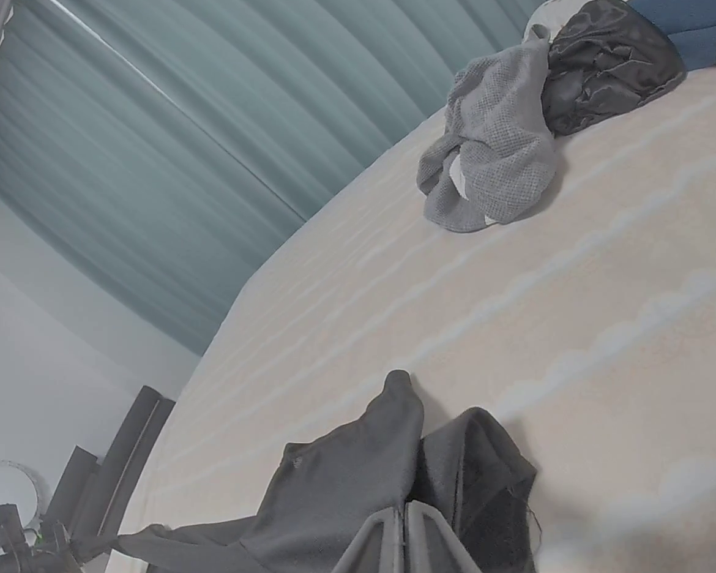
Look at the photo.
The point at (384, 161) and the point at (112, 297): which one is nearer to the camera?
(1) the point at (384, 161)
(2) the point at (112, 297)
1
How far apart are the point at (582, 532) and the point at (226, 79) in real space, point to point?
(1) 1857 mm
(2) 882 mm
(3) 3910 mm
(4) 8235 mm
1
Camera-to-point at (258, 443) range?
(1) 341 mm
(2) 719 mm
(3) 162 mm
1
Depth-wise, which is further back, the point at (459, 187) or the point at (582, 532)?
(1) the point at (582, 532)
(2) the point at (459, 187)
2
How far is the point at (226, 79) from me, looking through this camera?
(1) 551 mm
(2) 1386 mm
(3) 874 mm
2
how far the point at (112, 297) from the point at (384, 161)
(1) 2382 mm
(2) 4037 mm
1
